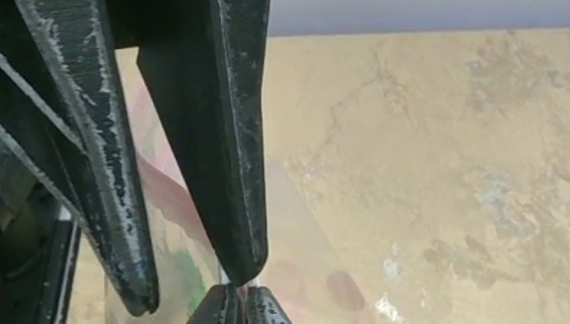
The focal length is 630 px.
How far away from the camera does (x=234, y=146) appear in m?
0.135

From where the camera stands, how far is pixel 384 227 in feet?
1.769

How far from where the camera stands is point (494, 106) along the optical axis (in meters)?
0.630

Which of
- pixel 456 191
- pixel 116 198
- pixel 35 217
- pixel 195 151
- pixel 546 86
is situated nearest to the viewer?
pixel 116 198

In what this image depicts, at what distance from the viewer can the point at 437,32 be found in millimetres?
698

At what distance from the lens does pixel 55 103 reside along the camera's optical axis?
5.19 inches

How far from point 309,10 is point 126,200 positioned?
0.602 metres

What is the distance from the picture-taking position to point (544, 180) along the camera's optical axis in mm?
573

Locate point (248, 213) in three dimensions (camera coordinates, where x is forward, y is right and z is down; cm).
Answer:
(13.9, -0.8, 1.1)

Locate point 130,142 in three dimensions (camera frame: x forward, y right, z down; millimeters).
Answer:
(125, -31, -4)

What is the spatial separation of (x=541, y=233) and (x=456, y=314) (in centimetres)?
11.1

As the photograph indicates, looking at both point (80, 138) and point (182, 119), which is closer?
point (80, 138)

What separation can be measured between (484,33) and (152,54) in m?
0.600

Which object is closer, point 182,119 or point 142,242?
point 142,242

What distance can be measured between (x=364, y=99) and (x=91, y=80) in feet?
1.738

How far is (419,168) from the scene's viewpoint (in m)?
0.579

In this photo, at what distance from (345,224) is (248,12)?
0.419 meters

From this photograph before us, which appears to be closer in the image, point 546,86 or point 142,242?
point 142,242

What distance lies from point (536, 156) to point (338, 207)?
0.194 m

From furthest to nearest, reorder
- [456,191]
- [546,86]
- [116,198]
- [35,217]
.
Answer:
[546,86], [456,191], [35,217], [116,198]

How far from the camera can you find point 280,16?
0.701 metres

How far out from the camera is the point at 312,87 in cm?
64.2

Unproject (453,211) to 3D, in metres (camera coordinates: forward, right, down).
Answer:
(0.550, 0.145, 0.043)
